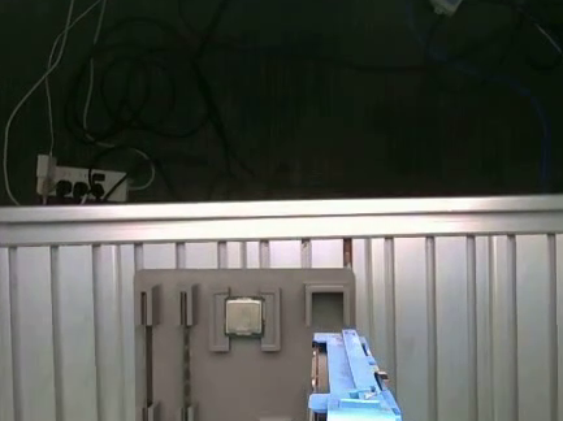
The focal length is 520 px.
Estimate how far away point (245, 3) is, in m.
1.32
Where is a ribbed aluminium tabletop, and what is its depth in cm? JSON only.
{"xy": [531, 360], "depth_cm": 50.2}
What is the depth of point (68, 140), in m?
1.32
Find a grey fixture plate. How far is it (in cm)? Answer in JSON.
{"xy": [173, 373], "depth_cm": 47.7}
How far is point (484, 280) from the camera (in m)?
0.50
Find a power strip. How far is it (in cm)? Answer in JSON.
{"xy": [82, 181], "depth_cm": 130.3}
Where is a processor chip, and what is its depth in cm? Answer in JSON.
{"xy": [246, 315], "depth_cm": 47.1}
